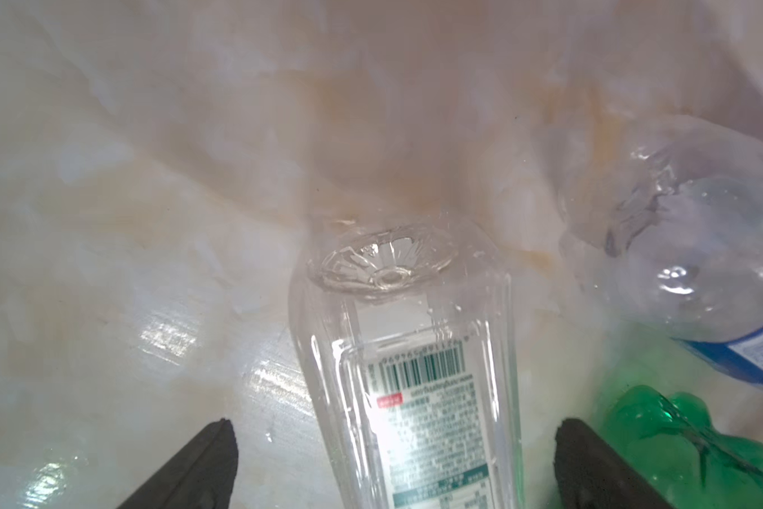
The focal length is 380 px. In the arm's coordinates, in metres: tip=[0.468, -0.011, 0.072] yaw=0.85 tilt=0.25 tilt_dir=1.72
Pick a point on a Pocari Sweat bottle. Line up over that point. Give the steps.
Pocari Sweat bottle: at (718, 265)
Going straight down, the gripper lands at: (388, 446)
Gap right in the picture ≈ 0.095 m
Gap up in the picture ≈ 0.036 m
Picture right, in the arm's axes = (cos(yaw), sin(yaw)) = (cos(0.85), sin(0.85)) = (0.660, 0.751)
Picture up, in the arm's axes = (-sin(yaw), cos(yaw)) = (-0.751, 0.660)
Move = gap right * picture right + gap up * picture up = 0.095 * (0.660, 0.751) + 0.036 * (-0.751, 0.660) = (0.036, 0.095) m
Target = tip + move = (0.468, -0.011) + (0.036, 0.095) = (0.504, 0.084) m
Distance to move = sqrt(0.036^2 + 0.095^2) = 0.102 m
Lined up before moving (within 0.02 m)? 0.102 >= 0.02, so no
